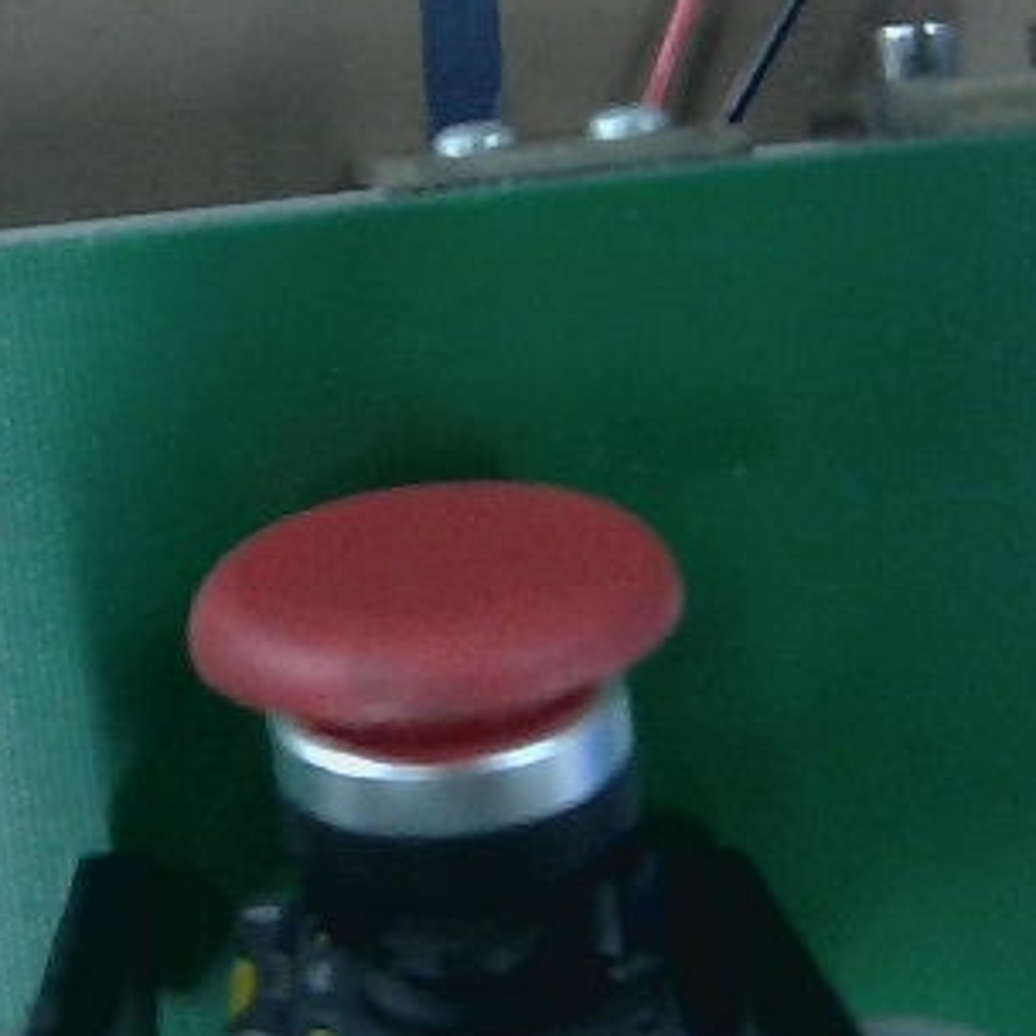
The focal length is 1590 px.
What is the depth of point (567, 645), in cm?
12.1
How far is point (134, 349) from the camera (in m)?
0.148
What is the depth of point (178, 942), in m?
0.156
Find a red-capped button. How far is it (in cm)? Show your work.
Location: (437, 621)
Opposite edges: (192, 620), (673, 620)
Size in pixels = 673 - 192 = 481 px
Physical size ≈ 3.9 cm
Depth = focal length × physical size / size in pixels = 1590 × 3.9 / 481 = 12.9 cm
